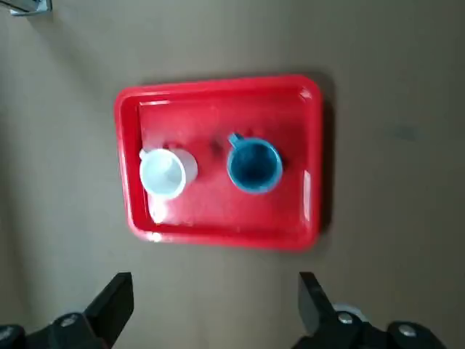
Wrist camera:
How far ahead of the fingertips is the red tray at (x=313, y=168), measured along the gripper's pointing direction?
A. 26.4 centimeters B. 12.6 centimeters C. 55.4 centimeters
A. 26.4 centimeters
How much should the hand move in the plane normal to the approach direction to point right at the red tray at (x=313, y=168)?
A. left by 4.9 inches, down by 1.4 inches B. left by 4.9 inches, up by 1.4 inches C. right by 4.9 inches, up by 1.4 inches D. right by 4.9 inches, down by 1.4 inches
C. right by 4.9 inches, up by 1.4 inches
